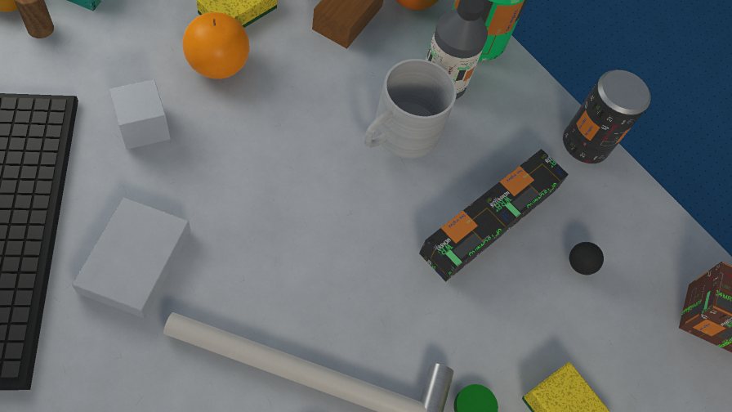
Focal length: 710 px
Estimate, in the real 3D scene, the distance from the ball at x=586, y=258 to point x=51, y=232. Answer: Around 61.1cm.
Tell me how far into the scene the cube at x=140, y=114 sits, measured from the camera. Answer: It's about 83.2cm away.
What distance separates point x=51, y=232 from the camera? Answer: About 79.2cm from the camera.
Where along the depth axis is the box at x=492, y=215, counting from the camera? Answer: Somewhere near 84.5cm.
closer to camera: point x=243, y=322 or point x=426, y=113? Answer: Point x=243, y=322 is closer to the camera.
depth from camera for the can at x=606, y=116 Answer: Roughly 85.8cm.
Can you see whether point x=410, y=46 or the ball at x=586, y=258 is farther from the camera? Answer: Point x=410, y=46, by depth.
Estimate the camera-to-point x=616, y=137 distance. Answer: Maybe 88.9cm.
